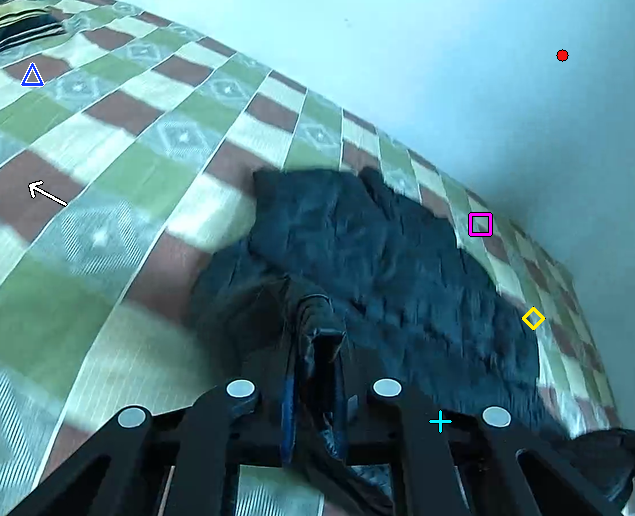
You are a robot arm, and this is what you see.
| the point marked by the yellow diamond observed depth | 0.61 m |
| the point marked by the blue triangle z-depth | 0.36 m |
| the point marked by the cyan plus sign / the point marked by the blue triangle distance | 0.64 m |
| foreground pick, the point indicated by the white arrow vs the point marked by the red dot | the point indicated by the white arrow |
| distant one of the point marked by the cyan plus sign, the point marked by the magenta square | the point marked by the magenta square |
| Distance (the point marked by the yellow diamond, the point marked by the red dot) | 0.65 m |
